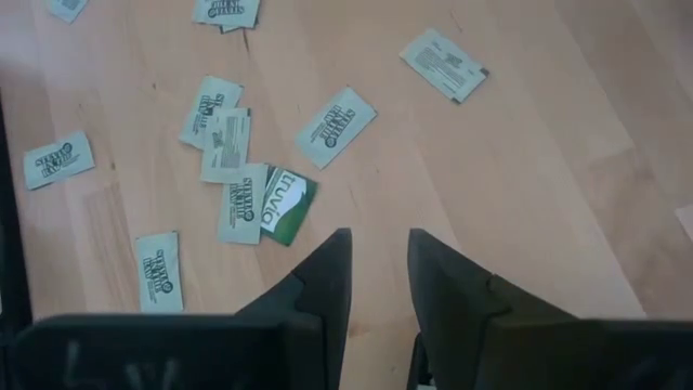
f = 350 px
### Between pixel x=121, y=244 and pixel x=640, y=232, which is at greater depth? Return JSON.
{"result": "pixel x=121, y=244"}

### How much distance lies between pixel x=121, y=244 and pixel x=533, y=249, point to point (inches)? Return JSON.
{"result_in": 12.1}

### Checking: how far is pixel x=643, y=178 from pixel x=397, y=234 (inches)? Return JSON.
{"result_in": 6.9}

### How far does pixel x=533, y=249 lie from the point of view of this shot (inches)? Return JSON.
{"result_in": 9.6}

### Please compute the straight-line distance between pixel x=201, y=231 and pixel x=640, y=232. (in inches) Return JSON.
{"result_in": 12.3}

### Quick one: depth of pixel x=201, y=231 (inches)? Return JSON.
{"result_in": 10.7}

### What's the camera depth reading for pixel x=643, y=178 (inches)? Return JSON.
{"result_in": 9.6}

